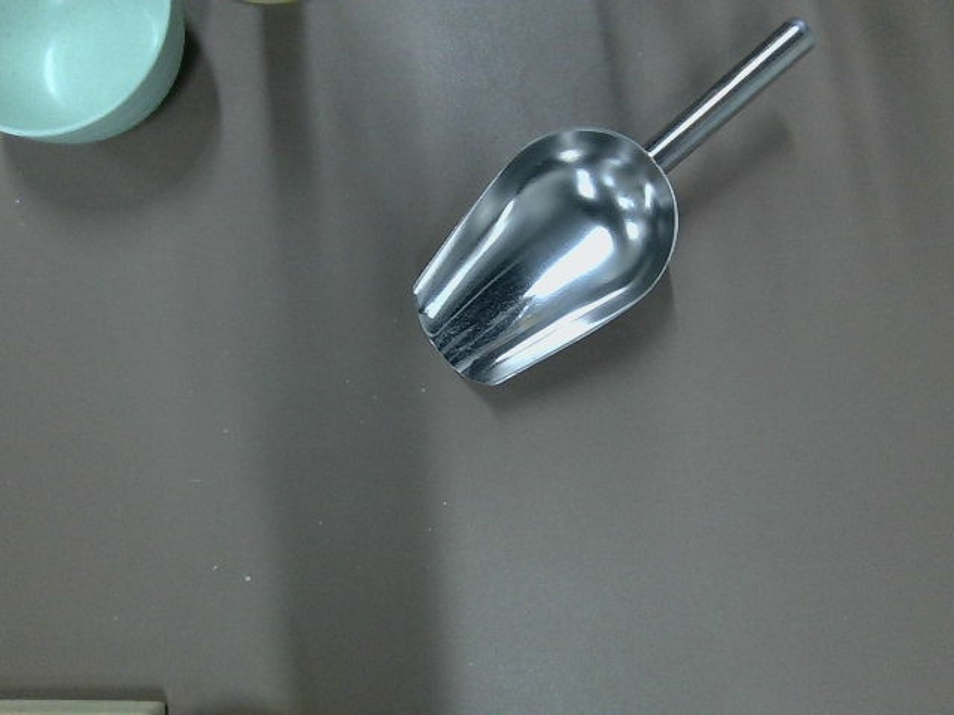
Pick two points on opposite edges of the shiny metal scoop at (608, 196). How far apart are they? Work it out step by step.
Real size ≈ 21.8 cm
Edge pixels: (447, 358), (761, 44)
Apparent size = sqrt((761 - 447)^2 + (358 - 44)^2) = 444 px
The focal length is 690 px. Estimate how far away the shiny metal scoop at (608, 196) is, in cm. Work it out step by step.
Depth = focal length * real size / apparent size = 690 * 21.8 / 444 = 33.9 cm
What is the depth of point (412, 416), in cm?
38.1
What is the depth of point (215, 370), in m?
0.39
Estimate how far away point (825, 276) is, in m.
0.37
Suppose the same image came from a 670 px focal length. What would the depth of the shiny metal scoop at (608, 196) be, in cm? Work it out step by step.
Depth = focal length * real size / apparent size = 670 * 21.8 / 444 = 32.9 cm
